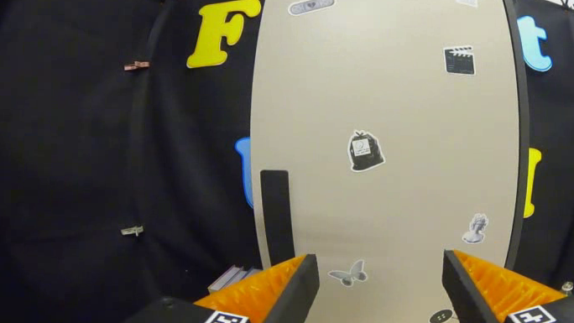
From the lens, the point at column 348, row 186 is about 296 mm away.
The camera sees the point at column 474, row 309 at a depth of 77 mm.
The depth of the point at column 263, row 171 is 307 mm.
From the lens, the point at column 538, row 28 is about 602 mm away.
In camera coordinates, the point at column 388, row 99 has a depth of 283 mm.
